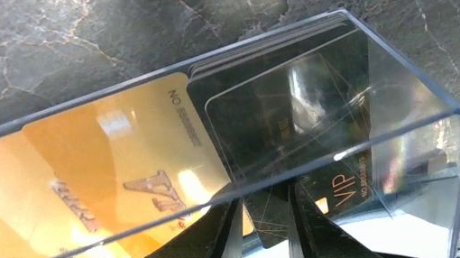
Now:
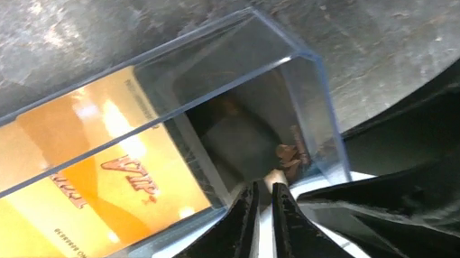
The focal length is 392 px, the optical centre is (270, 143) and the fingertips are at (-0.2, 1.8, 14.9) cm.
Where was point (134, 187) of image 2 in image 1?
[161, 211]
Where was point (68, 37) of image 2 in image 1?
[95, 37]
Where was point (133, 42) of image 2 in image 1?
[180, 48]
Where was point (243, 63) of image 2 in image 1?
[321, 78]
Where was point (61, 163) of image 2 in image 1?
[75, 180]
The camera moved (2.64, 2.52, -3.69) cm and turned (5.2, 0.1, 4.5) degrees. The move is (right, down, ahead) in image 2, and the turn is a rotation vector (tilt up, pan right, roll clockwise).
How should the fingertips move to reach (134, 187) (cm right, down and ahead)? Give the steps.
Match in image 1: (161, 211)
Lens distortion: small
With the camera's turn undone = (161, 211) rotated by (-5.2, -0.1, -4.5) degrees = (165, 257)
Shift in y = 257 - 187 = 70 px
Pixels from centre = 257 - 143 = 114 px
Depth = (focal length * move down - pixels from centre * move ahead) / shift = (392 * 2.52 - 114 * (-3.69)) / 70 = (987.84 - (-420.66)) / 70 = 1408.5 / 70 = 20.1 cm
Right of the camera = (x - centre x) * depth / focal length = (134 - 270) * 20.1 / 392 = -7.0 cm
Down from the camera = (y - centre y) * depth / focal length = (187 - 143) * 20.1 / 392 = 2.3 cm
Offset = (right, down, depth) - fingertips = (-7.0, 2.3, 20.1) - (-0.2, 1.8, 14.9) = (-6.8, 0.5, 5.2) cm
Is that point where the fingertips would close? no
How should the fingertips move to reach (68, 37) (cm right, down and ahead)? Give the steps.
Match in image 1: (95, 37)
Lens distortion: small
With the camera's turn undone = (95, 37) rotated by (-5.2, -0.1, -4.5) degrees = (91, 88)
Shift in y = 88 - 37 = 51 px
Pixels from centre = 88 - 143 = -55 px
Depth = (focal length * move down - pixels from centre * move ahead) / shift = (392 * 2.52 - (-55) * (-3.69)) / 51 = (987.84 - 202.95) / 51 = 784.89 / 51 = 15.4 cm
Right of the camera = (x - centre x) * depth / focal length = (68 - 270) * 15.4 / 392 = -7.9 cm
Down from the camera = (y - centre y) * depth / focal length = (37 - 143) * 15.4 / 392 = -4.2 cm
Offset = (right, down, depth) - fingertips = (-7.9, -4.2, 15.4) - (-0.2, 1.8, 14.9) = (-7.7, -6.0, 0.5) cm
Is that point where the fingertips would close? no
